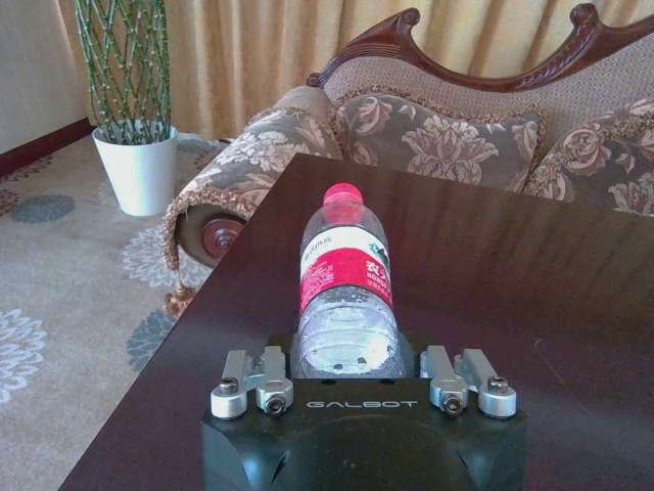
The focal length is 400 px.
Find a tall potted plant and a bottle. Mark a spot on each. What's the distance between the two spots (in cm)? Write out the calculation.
Tall potted plant: pixel (124, 38), depth ≈ 147.6 cm
Bottle: pixel (332, 309), depth ≈ 20.1 cm
Gap across the image ≈ 111.4 cm
Depth gap = 147.6 - 20.1 = 127.5 cm
Total distance = √(gap across the image² + depth gap²) = √(111.4² + 127.5²) = 169.3 cm
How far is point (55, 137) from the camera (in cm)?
221.0
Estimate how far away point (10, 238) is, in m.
1.588
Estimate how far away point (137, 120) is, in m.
1.702
